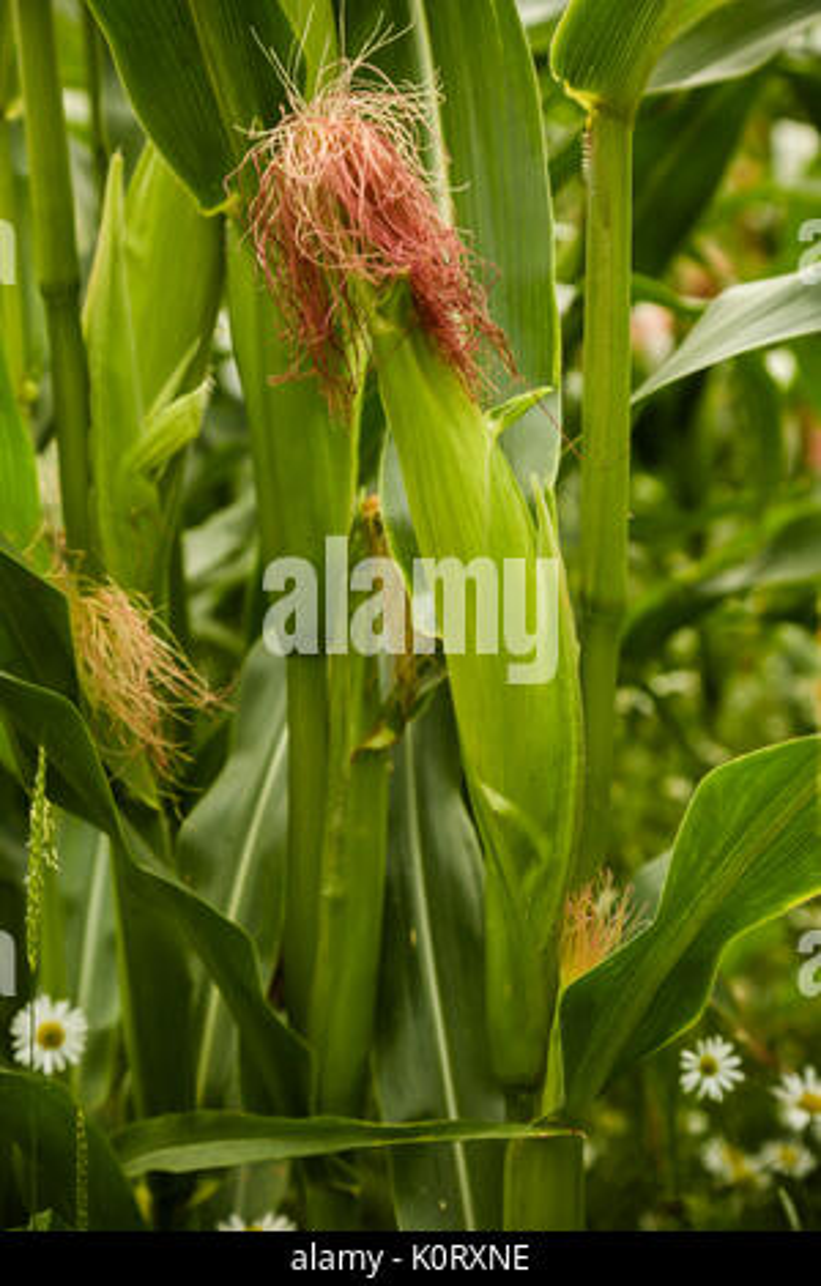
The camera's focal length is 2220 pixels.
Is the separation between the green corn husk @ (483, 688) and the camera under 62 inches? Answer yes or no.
yes
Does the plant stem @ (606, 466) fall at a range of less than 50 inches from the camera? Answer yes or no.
yes
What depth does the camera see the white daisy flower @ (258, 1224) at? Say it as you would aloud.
thirty-three inches
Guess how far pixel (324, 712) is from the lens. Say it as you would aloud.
thirty-one inches
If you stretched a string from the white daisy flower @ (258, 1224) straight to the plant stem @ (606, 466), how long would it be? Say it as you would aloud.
thirteen inches
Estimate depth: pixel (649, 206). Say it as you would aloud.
forty inches
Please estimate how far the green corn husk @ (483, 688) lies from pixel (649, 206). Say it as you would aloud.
fifteen inches
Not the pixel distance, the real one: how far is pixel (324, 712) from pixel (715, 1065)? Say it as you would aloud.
eight inches
